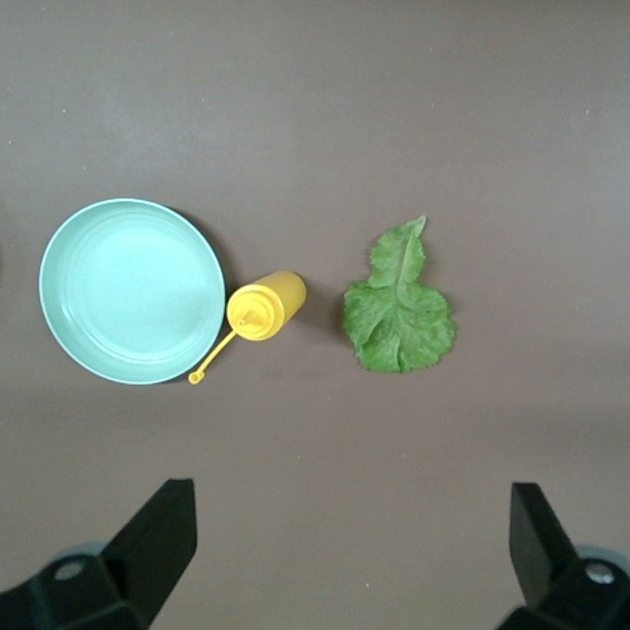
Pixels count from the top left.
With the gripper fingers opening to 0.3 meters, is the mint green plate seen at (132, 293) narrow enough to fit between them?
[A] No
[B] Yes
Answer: [B] Yes
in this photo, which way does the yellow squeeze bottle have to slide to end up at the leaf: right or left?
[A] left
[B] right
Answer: [B] right
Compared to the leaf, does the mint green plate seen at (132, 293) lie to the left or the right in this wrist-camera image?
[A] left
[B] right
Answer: [A] left
